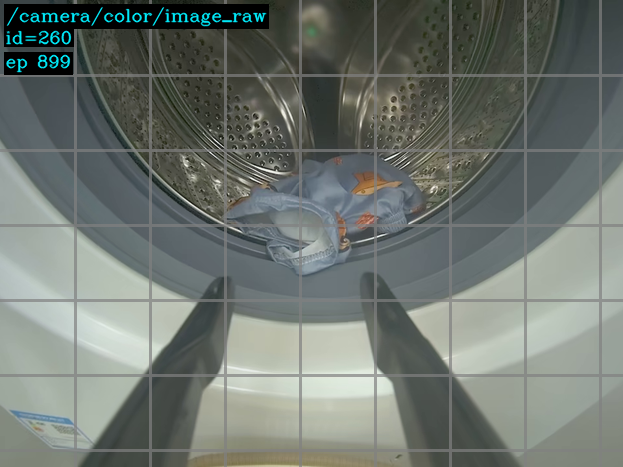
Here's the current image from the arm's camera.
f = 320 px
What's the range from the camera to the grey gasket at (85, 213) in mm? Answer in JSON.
{"value_mm": 174}
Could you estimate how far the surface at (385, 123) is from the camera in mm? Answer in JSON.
{"value_mm": 496}
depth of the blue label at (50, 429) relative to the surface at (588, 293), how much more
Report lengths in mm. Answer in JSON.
{"value_mm": 111}
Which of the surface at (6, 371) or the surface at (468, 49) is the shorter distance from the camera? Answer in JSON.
{"value": "surface at (6, 371)"}
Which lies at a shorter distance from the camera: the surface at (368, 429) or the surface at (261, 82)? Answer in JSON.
{"value": "surface at (368, 429)"}
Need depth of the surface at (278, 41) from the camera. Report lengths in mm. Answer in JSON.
{"value_mm": 408}
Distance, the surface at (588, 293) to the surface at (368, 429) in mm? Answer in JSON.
{"value_mm": 209}
